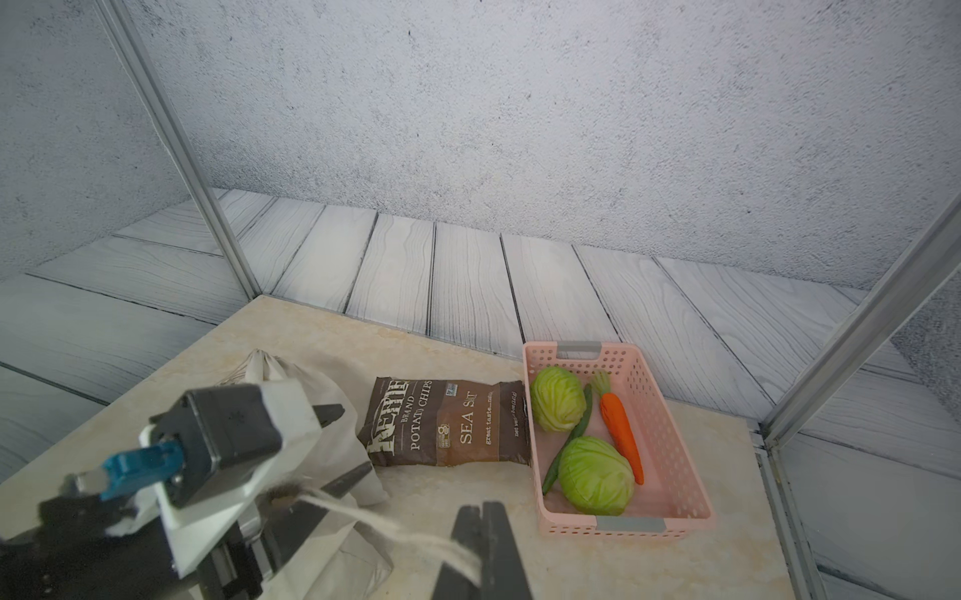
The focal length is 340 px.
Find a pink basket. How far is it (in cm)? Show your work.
Position in the image: (672, 488)
Edges: (609, 343), (627, 535)
Span in the image = √((627 − 609)² + (535 − 343)²) = 193 px
True span ≈ 26.9 cm
Distance = focal length × true span / span in the image = 340 × 26.9 / 193 = 47.4 cm
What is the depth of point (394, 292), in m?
0.786
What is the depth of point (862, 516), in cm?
45.6
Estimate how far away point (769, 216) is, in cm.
71.8
